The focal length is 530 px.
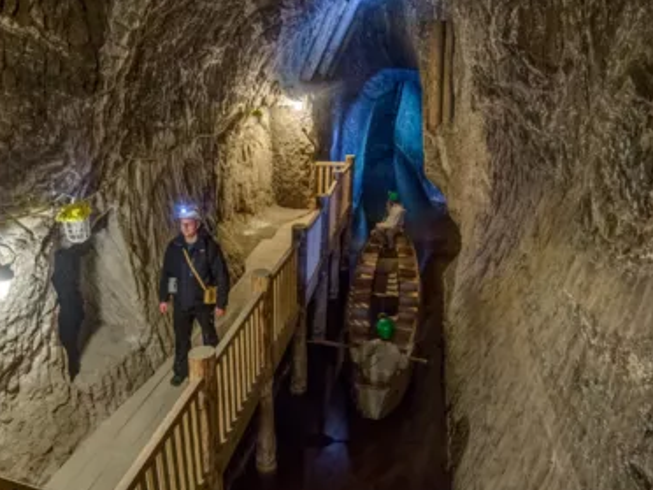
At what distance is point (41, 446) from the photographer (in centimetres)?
576

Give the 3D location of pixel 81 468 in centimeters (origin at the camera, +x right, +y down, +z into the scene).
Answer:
(-248, 225, 508)

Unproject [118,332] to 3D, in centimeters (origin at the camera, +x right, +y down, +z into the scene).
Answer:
(-301, 126, 730)

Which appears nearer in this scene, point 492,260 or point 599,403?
point 599,403

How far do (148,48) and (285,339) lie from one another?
15.4 ft

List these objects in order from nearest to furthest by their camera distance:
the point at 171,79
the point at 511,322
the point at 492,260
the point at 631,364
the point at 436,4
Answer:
1. the point at 631,364
2. the point at 511,322
3. the point at 492,260
4. the point at 171,79
5. the point at 436,4

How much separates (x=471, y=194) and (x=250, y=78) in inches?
201

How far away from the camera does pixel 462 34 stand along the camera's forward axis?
25.3 feet

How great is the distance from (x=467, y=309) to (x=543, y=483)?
3464mm

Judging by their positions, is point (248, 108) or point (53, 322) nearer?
point (53, 322)

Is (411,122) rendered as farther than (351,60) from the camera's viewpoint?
Yes

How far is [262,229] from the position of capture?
38.0 feet

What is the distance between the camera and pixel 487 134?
22.7ft

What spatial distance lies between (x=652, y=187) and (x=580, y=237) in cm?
96

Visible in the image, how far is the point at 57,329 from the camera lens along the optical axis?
6.10 metres

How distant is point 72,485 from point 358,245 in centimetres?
1529

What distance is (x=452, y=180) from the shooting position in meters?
10.5

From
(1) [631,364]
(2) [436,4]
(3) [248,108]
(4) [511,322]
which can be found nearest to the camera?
(1) [631,364]

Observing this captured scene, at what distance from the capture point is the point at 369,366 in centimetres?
994

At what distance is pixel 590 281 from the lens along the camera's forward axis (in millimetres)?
3588

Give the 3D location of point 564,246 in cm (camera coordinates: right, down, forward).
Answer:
(167, 1, 414)

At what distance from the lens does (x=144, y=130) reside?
726cm

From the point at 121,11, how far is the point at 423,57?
704 cm
